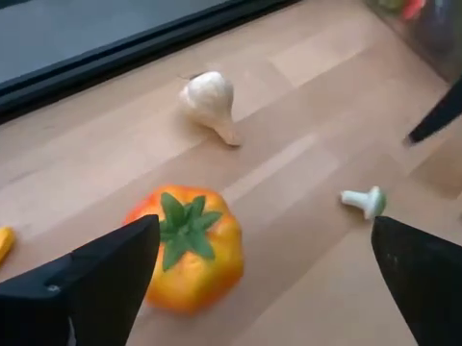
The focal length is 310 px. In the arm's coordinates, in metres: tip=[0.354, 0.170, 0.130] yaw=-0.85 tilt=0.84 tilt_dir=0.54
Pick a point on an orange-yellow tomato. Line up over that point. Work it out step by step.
Orange-yellow tomato: pixel (202, 274)
Spot straight below the gripper: (228, 271)
Offset right in the picture ~ -0.015 m
Offset up in the picture ~ -0.003 m
Picture right, in the arm's axes = (cos(yaw), sin(yaw)) = (cos(-0.85), sin(-0.85)) = (0.660, -0.751)
Picture up, in the arm's axes = (-sin(yaw), cos(yaw)) = (0.751, 0.660)
Move = offset right * picture right + offset up * picture up = -0.015 * (0.660, -0.751) + (-0.003) * (0.751, 0.660) = (-0.012, 0.009) m
New position = tip + move = (0.354, 0.170) + (-0.012, 0.009) = (0.342, 0.179) m
Length of the move = sqrt((-0.012)**2 + 0.009**2) = 0.015 m
Lined up before the move (within 0.02 m)? 0.015 < 0.02, so yes
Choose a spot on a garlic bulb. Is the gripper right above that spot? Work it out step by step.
Garlic bulb: pixel (207, 95)
Spot straight below the gripper: (228, 271)
Offset right in the picture ~ -0.017 m
Offset up in the picture ~ 0.136 m
Picture right, in the arm's axes = (cos(yaw), sin(yaw)) = (cos(-0.85), sin(-0.85)) = (0.660, -0.751)
Picture up, in the arm's axes = (-sin(yaw), cos(yaw)) = (0.751, 0.660)
Move = offset right * picture right + offset up * picture up = -0.017 * (0.660, -0.751) + 0.136 * (0.751, 0.660) = (0.091, 0.103) m
New position = tip + move = (0.354, 0.170) + (0.091, 0.103) = (0.445, 0.273) m
Length of the move = sqrt(0.091**2 + 0.103**2) = 0.137 m
Lined up (within 0.02 m)? 0.137 >= 0.02, so no
